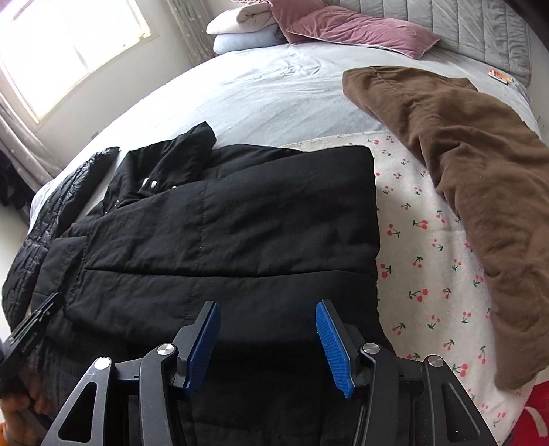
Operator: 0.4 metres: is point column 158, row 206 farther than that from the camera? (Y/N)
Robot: N.
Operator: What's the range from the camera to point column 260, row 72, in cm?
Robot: Depth: 65.0 centimetres.
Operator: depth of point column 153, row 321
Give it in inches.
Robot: It's 5.9 inches away.
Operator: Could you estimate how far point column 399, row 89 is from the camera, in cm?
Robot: I'd estimate 30.0 centimetres.
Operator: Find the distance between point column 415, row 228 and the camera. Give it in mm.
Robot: 202 millimetres.
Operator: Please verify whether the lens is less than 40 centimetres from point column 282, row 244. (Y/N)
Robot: Y.
